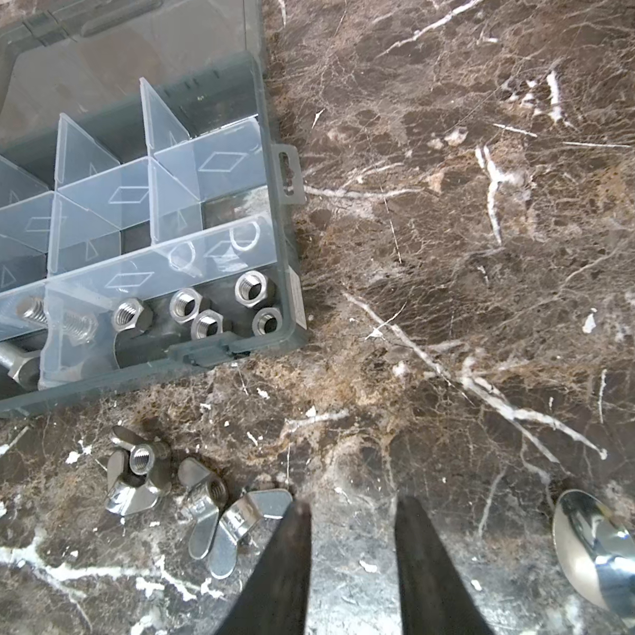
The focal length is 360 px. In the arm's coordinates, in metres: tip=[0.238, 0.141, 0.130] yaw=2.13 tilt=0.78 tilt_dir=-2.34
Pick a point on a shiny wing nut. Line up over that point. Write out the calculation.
Shiny wing nut: at (264, 504)
Spot straight below the gripper: (399, 468)
Gap right in the picture ≈ -0.079 m
Gap up in the picture ≈ -0.019 m
Picture right, in the arm's axes = (cos(yaw), sin(yaw)) = (cos(2.13), sin(2.13)) = (-0.531, 0.848)
Picture up, in the arm's axes = (-sin(yaw), cos(yaw)) = (-0.848, -0.531)
Move = gap right × picture right + gap up × picture up = -0.079 × (-0.531, 0.848) + (-0.019) × (-0.848, -0.531) = (0.058, -0.057) m
Goal = tip + move = (0.238, 0.141) + (0.058, -0.057) = (0.296, 0.084) m
Length of the move = √(0.058² + (-0.057)²) = 0.081 m
Lined up to begin with (within 0.02 m)? 0.081 ≥ 0.02, so no
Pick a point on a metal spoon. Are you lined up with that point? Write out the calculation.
Metal spoon: at (596, 550)
Spot straight below the gripper: (399, 468)
Gap right in the picture ≈ 0.094 m
Gap up in the picture ≈ -0.031 m
Picture right, in the arm's axes = (cos(yaw), sin(yaw)) = (cos(2.13), sin(2.13)) = (-0.531, 0.848)
Picture up, in the arm's axes = (-sin(yaw), cos(yaw)) = (-0.848, -0.531)
Move = gap right × picture right + gap up × picture up = 0.094 × (-0.531, 0.848) + (-0.031) × (-0.848, -0.531) = (-0.024, 0.096) m
Goal = tip + move = (0.238, 0.141) + (-0.024, 0.096) = (0.214, 0.237) m
Length of the move = √((-0.024)² + 0.096²) = 0.099 m
Lined up (within 0.02 m)? 0.099 ≥ 0.02, so no
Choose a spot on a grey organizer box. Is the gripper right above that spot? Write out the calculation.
Grey organizer box: at (197, 212)
Spot straight below the gripper: (399, 468)
Gap right in the picture ≈ -0.144 m
Gap up in the picture ≈ 0.167 m
Picture right, in the arm's axes = (cos(yaw), sin(yaw)) = (cos(2.13), sin(2.13)) = (-0.531, 0.848)
Picture up, in the arm's axes = (-sin(yaw), cos(yaw)) = (-0.848, -0.531)
Move = gap right × picture right + gap up × picture up = -0.144 × (-0.531, 0.848) + 0.167 × (-0.848, -0.531) = (-0.065, -0.211) m
Goal = tip + move = (0.238, 0.141) + (-0.065, -0.211) = (0.173, -0.070) m
Length of the move = √((-0.065)² + (-0.211)²) = 0.221 m
Lined up (within 0.02 m)? 0.221 ≥ 0.02, so no
